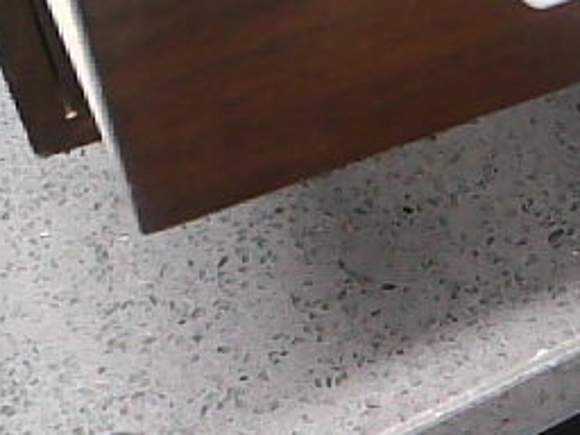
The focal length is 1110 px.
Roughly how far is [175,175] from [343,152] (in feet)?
0.088

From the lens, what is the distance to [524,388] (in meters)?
0.282

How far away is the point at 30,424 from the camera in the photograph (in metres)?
0.280

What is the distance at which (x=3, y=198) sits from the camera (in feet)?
1.055

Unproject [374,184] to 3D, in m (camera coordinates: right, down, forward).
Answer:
(0.024, -0.009, 0.316)

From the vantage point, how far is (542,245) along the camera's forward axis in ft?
0.982

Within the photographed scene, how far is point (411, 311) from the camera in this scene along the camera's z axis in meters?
0.291

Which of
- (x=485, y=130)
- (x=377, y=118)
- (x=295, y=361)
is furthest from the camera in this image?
(x=485, y=130)

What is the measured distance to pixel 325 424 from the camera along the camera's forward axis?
0.274m

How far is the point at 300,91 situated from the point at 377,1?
0.017 m

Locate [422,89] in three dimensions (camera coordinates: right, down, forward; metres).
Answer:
(0.020, -0.019, 0.167)

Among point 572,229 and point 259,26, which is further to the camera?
point 572,229

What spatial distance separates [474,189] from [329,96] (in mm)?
160

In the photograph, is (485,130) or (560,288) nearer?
(560,288)

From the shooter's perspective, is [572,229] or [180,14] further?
[572,229]

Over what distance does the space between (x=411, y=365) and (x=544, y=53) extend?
12.6 centimetres

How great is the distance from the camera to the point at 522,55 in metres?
0.170

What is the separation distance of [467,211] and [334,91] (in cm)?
15.6

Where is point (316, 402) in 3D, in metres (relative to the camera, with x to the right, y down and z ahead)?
(0.007, 0.046, 0.277)

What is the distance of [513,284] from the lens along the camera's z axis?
29.3 cm

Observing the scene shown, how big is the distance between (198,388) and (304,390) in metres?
0.026

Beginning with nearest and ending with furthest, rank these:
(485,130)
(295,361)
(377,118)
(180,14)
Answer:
(180,14) < (377,118) < (295,361) < (485,130)

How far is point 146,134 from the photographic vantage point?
153 mm
